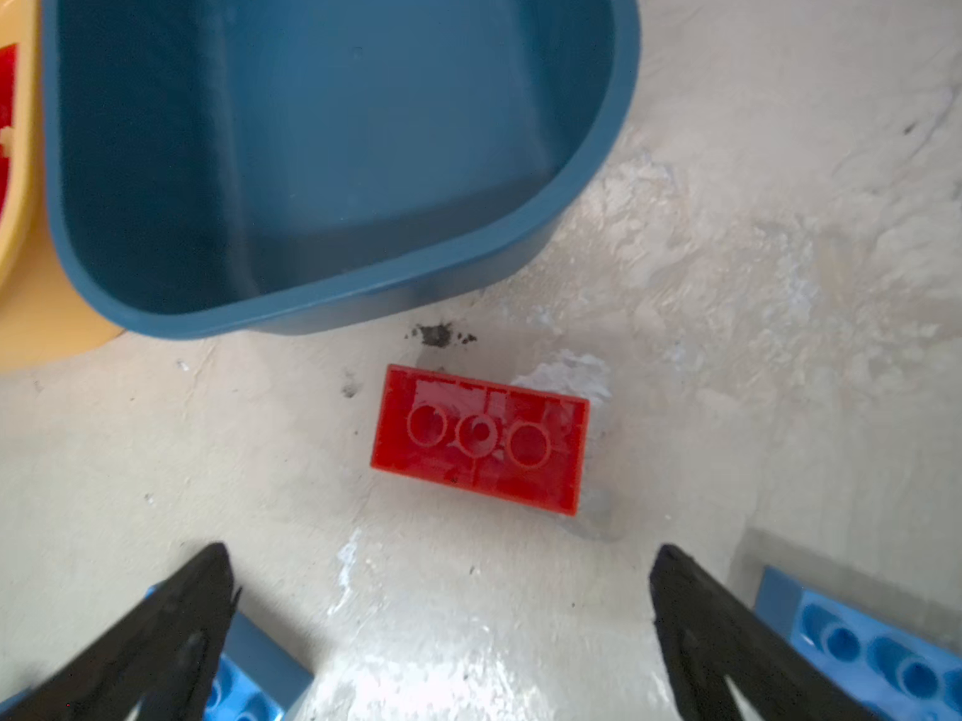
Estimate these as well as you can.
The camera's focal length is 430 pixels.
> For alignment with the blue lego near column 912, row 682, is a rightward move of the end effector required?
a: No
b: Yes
b
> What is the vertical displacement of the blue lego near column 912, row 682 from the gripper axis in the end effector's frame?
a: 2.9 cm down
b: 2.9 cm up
a
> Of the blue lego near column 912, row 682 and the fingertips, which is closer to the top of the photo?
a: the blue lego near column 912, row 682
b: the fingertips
b
